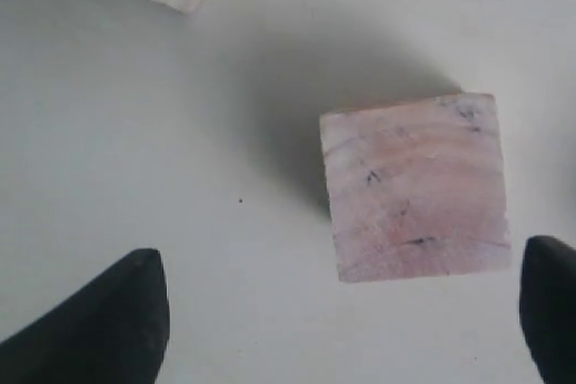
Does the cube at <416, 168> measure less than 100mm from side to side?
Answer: Yes
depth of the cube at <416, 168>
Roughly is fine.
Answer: I'd say 18cm.
